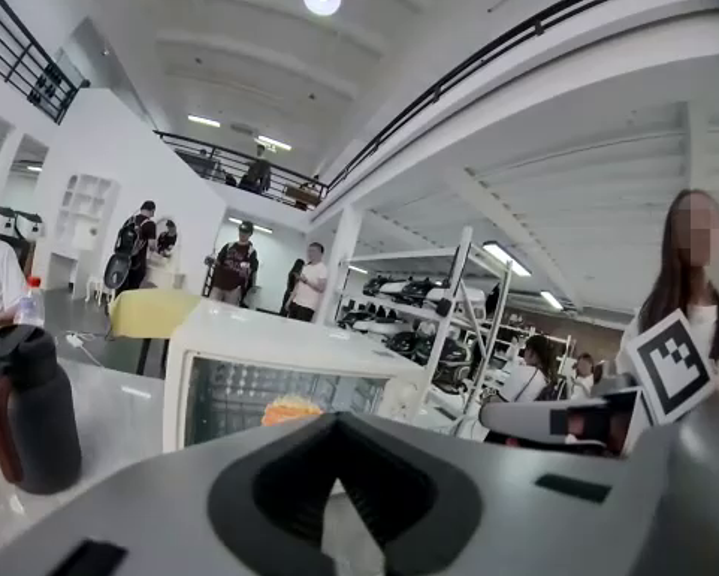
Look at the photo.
Figure out whether pixel column 399, row 184 or the oven at pixel column 247, row 374 is nearer the camera.
1. pixel column 399, row 184 2. the oven at pixel column 247, row 374
Answer: 2
Distance between the oven at pixel column 247, row 374 and pixel column 356, row 171 please
1. 3.33 m 2. 1.91 m
Answer: 1
Does pixel column 356, row 171 sit beyond the 6 m mark from the camera?
1. No 2. Yes
Answer: 1
